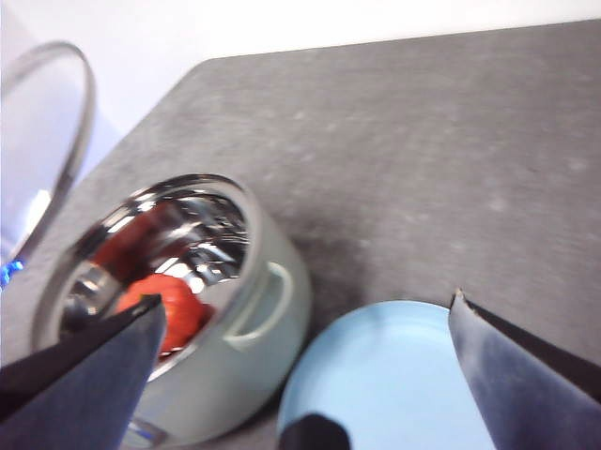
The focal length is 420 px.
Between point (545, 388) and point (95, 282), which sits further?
point (95, 282)

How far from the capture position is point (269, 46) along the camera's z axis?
90.6 cm

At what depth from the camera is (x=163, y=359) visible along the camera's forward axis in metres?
0.347

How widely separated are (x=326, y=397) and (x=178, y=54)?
95.9 centimetres

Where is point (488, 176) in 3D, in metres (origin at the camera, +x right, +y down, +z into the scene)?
(0.199, -0.052, 0.469)

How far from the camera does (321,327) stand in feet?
1.412

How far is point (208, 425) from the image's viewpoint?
358mm

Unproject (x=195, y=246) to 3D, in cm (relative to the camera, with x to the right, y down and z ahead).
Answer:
(-12.6, 2.5, 47.6)

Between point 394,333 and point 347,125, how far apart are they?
35.0 cm

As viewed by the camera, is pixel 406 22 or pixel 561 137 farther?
pixel 406 22

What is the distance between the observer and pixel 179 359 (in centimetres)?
30.7

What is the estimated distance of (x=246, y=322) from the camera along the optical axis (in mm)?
324

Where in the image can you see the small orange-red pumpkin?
[167, 304]

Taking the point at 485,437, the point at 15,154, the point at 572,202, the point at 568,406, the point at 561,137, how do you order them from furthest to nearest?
the point at 15,154 > the point at 561,137 > the point at 572,202 > the point at 485,437 > the point at 568,406

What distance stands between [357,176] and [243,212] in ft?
0.699

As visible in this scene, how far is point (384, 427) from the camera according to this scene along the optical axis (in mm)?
347

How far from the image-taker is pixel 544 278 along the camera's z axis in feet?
1.225

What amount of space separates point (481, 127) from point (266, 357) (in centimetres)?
37.9
